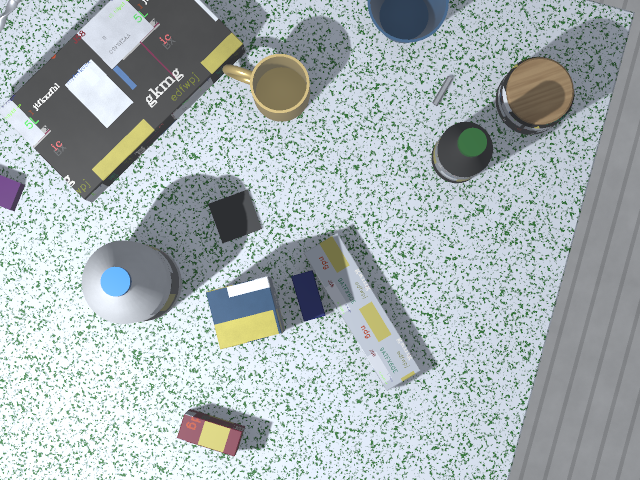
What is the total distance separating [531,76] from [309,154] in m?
0.283

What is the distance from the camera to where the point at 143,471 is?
2.182m

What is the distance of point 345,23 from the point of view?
7.208 ft

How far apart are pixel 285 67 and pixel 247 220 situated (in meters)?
0.185

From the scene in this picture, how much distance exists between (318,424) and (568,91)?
0.484 m

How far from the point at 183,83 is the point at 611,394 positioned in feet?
4.132

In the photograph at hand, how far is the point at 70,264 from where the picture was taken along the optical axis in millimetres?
2189

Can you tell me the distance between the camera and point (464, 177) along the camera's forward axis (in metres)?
2.079

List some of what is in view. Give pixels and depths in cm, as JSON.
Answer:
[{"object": "block", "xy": [308, 295], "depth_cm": 216.3}, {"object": "bottle", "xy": [131, 282], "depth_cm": 189.0}]

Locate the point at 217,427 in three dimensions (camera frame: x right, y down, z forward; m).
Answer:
(-0.115, 0.211, 2.096)

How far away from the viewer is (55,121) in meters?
2.115

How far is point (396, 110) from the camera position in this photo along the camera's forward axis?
2.194 metres

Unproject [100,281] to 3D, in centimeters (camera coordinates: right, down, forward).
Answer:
(-22.1, 4.2, 187.7)

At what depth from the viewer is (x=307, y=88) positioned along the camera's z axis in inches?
82.32

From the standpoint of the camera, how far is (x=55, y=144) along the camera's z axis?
2.114 meters
